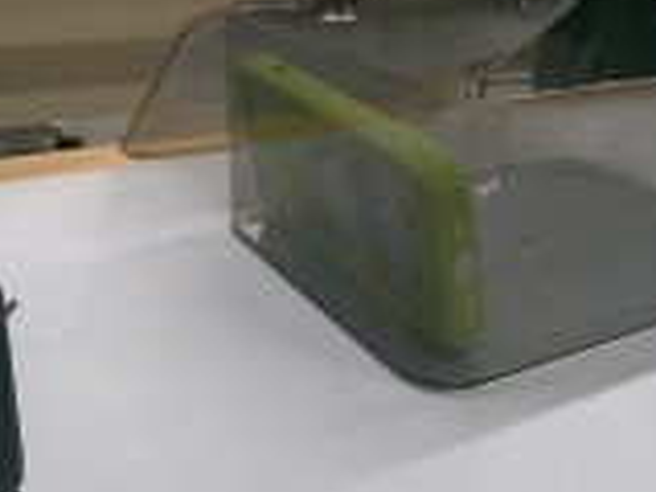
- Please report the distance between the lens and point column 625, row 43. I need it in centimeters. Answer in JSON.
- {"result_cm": 46.2}
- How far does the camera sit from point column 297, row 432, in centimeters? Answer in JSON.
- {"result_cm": 26.6}
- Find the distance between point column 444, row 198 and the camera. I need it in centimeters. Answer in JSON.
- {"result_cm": 25.6}
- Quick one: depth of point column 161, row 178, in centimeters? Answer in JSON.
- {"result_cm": 45.7}
